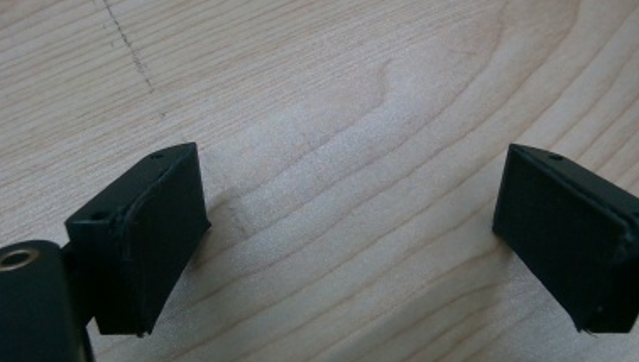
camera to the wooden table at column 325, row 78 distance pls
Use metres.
roughly 0.122m
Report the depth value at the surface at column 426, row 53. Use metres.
roughly 0.126m
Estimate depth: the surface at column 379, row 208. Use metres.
roughly 0.104m
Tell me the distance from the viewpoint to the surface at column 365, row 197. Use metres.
roughly 0.106m
